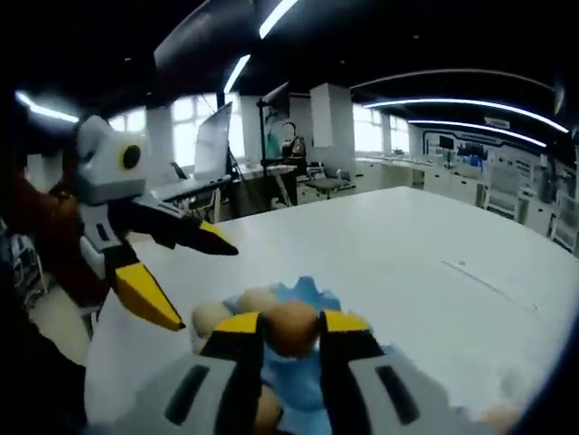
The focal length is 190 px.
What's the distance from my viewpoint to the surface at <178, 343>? Estimated at 15.5 centimeters.
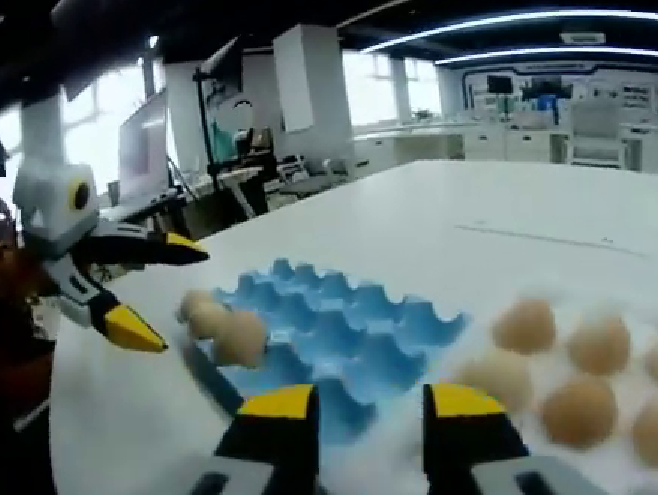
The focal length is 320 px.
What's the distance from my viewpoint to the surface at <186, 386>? Estimated at 23.4 centimeters.
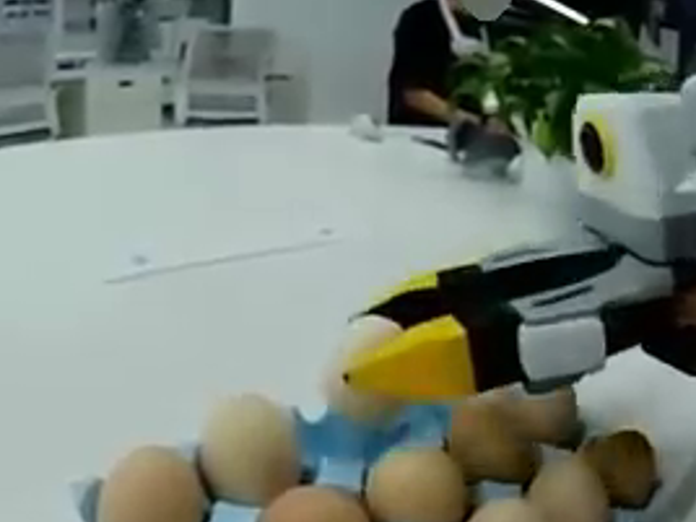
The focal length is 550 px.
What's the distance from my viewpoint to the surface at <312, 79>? Estimated at 320.1 centimeters.
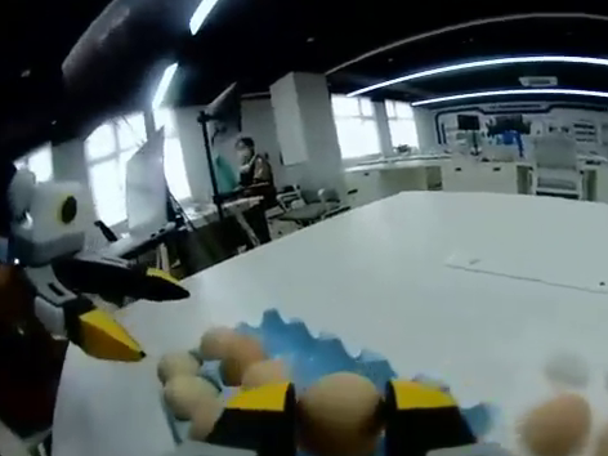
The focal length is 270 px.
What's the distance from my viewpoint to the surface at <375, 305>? Estimated at 29.9 centimeters.
